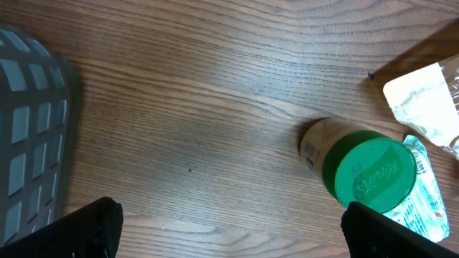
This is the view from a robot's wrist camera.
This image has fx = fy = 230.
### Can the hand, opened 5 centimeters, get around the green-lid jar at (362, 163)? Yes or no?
no

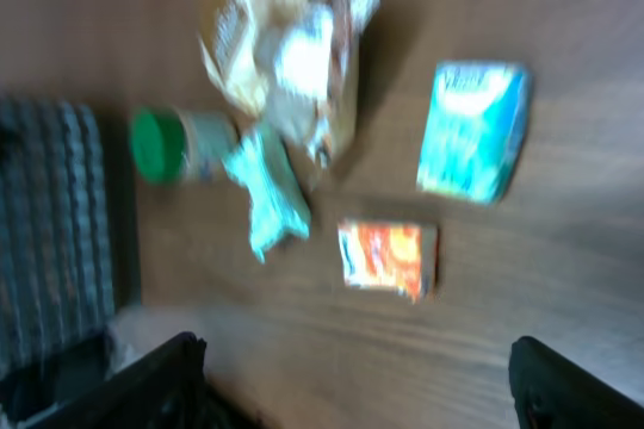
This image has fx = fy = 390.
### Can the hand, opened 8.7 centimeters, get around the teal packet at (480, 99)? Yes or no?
yes

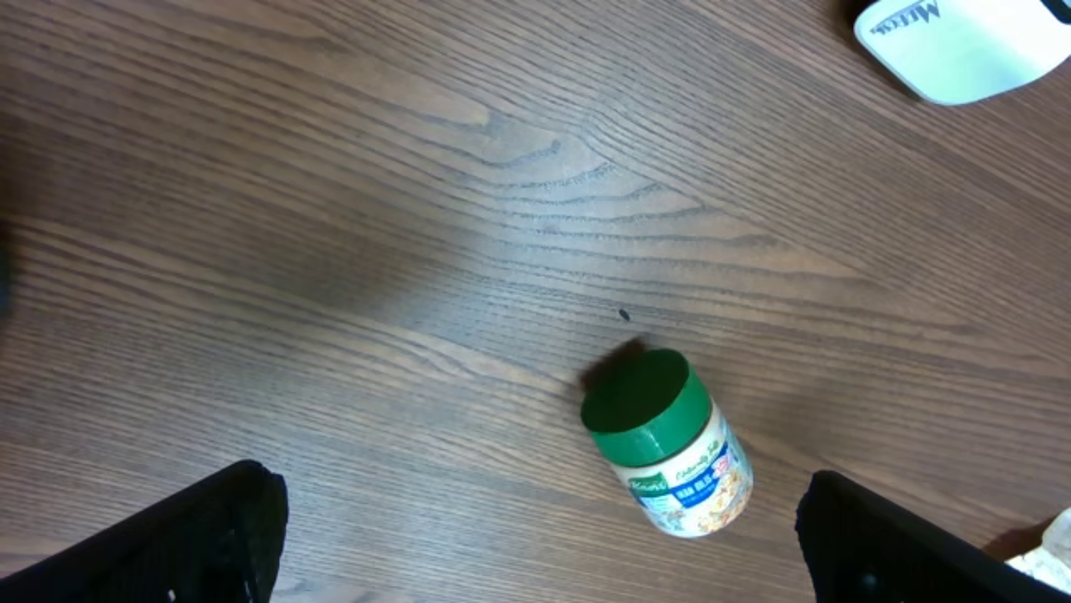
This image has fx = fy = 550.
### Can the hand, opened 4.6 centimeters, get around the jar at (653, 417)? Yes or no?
no

